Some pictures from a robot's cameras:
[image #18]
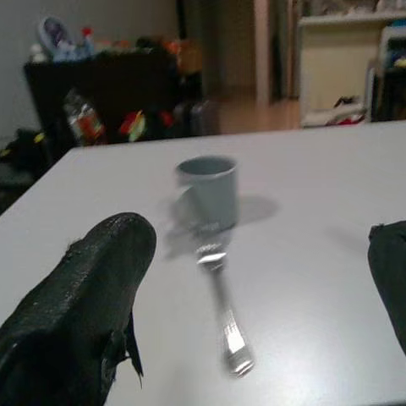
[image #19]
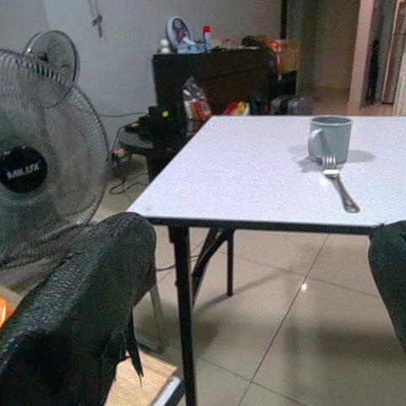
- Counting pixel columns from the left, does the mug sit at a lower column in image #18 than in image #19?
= yes
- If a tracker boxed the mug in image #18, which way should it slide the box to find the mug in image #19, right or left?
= right
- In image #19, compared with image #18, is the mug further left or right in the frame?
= right
